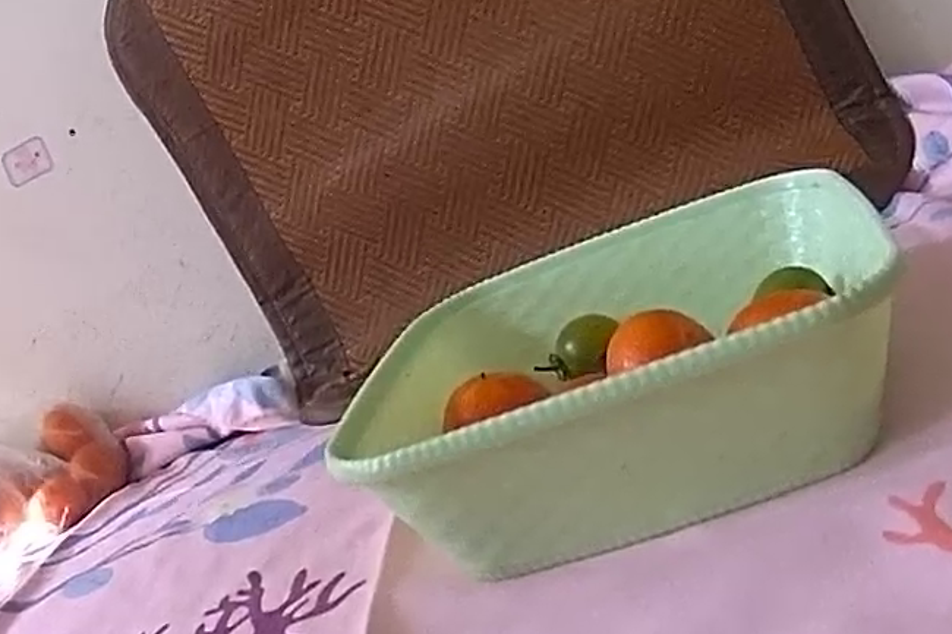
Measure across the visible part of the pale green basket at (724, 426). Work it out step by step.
Real size ~ 14.4 cm
Edge pixels: (355, 483), (892, 292)
Apparent size = sqrt((892 - 355)**2 + (483 - 292)**2) = 570 px
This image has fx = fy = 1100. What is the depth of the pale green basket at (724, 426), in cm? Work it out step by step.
Distance from the camera = focal length * real size / apparent size = 1100 * 14.4 / 570 = 27.8 cm
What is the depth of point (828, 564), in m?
0.255
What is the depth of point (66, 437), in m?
0.621
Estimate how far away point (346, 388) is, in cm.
59.8
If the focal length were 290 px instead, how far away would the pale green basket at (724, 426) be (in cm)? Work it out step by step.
Distance from the camera = focal length * real size / apparent size = 290 * 14.4 / 570 = 7.3 cm
